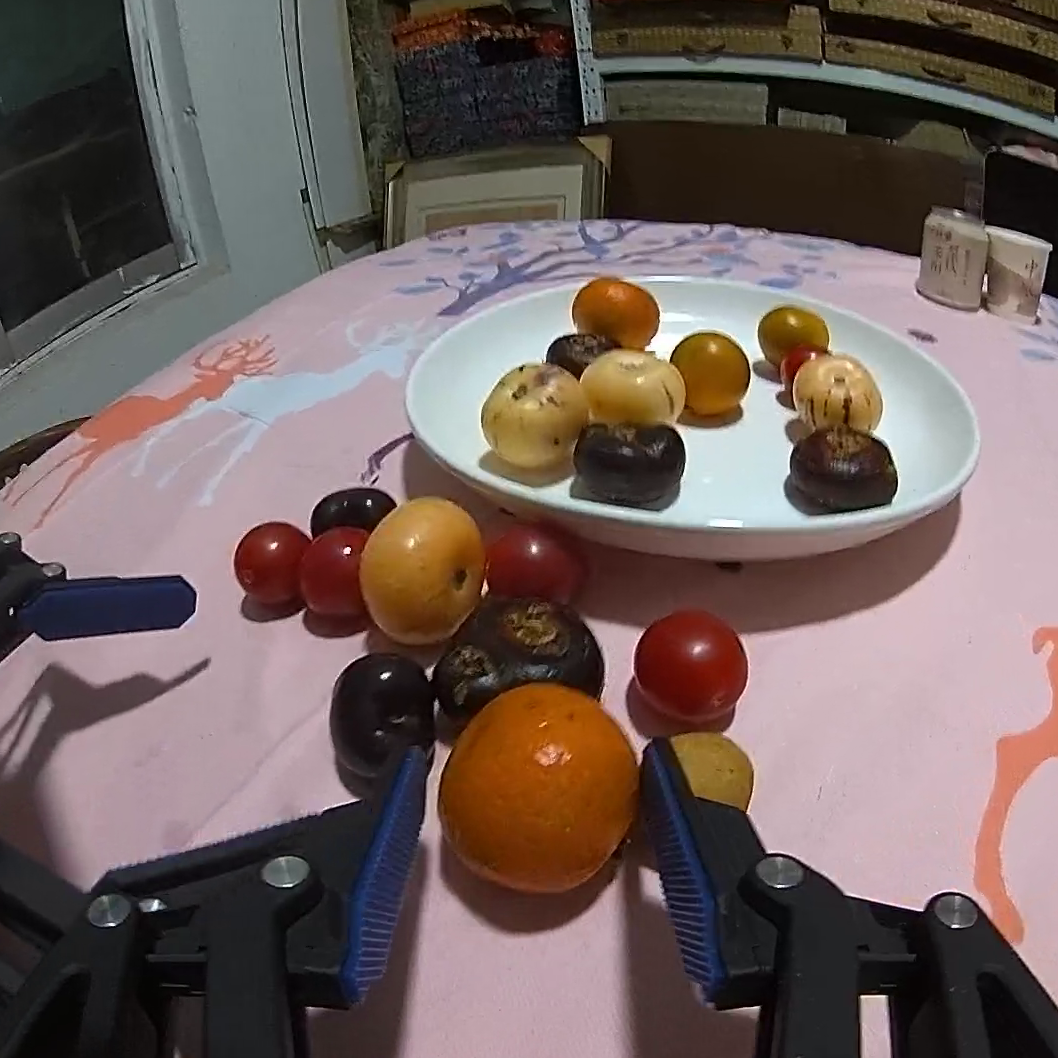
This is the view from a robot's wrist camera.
Query: Imagine walking toward the camera from a point far beyond both objects along its line of sight. Which would you reach second, the orange at (539, 778) or the small dark fruit at (844, 467)?
Result: the orange
Query: Suppose the orange at (539, 778) and the small dark fruit at (844, 467) were shifted, keeping their distances from the camera, so it looked straight through both. Which would be in front, the orange at (539, 778) or the small dark fruit at (844, 467)?
Result: the orange
